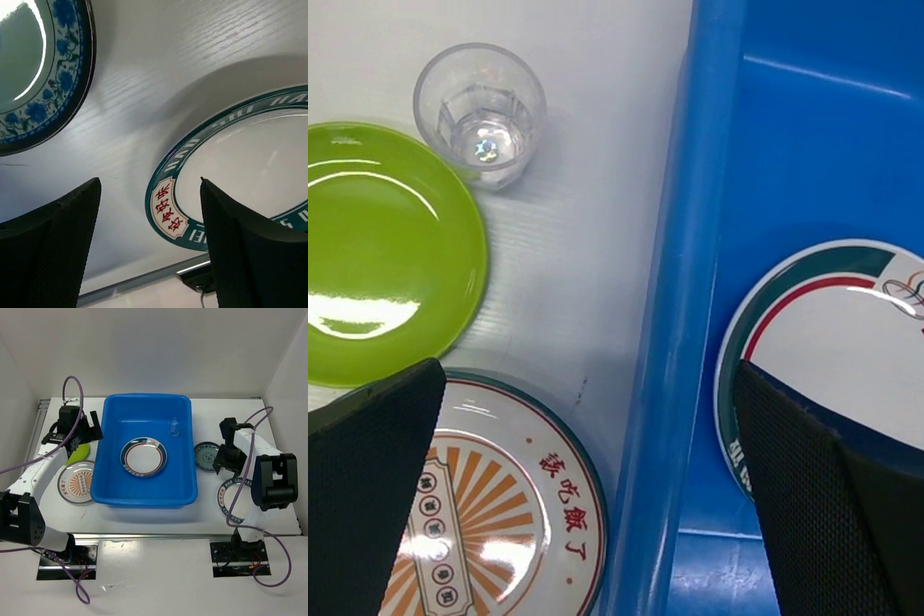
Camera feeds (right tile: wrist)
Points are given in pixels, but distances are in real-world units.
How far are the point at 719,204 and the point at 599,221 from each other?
0.146 m

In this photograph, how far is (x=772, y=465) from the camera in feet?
0.365

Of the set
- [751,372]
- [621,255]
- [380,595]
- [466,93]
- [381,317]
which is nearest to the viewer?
[380,595]

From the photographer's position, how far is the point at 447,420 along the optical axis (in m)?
0.296

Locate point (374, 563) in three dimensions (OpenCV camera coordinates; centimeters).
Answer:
(-5.0, 5.3, 10.2)

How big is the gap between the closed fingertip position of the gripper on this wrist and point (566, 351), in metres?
0.172

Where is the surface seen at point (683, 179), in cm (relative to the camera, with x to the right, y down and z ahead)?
(2.5, -4.8, 18.8)

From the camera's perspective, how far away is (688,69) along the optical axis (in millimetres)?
194

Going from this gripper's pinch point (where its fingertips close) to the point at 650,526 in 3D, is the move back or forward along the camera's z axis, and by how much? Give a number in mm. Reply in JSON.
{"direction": "forward", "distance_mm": 30}

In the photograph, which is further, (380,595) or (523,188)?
(523,188)

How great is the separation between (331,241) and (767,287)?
0.874 feet

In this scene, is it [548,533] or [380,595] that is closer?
[380,595]

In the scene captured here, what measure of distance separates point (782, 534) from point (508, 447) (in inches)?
8.86

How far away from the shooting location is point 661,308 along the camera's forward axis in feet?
0.609

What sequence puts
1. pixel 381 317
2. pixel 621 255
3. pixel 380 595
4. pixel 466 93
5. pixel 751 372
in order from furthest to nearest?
pixel 621 255
pixel 381 317
pixel 466 93
pixel 751 372
pixel 380 595

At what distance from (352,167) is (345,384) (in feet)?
0.415

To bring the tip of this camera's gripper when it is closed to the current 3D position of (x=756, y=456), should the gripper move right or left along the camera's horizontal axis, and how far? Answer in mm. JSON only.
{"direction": "right", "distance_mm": 43}

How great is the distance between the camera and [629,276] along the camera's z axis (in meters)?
0.328

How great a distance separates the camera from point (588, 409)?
0.321 m

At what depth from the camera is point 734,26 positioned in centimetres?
19.0

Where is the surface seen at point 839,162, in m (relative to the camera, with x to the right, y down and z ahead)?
(0.157, -0.102, 0.355)

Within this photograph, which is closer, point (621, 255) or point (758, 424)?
point (758, 424)

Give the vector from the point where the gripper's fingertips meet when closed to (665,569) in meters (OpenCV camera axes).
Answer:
(0.027, 0.076, 0.031)

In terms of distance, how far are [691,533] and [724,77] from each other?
271mm

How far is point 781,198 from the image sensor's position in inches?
13.63

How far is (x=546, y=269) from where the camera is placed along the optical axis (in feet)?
1.044

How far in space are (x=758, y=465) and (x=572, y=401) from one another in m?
0.209
